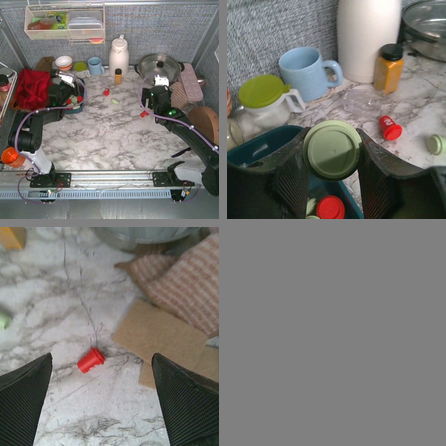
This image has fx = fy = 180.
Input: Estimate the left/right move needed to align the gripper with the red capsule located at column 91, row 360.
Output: Left: 1.6 cm
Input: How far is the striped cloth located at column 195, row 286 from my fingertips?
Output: Approx. 24.6 cm
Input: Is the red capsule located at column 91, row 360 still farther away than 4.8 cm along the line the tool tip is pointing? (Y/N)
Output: Y
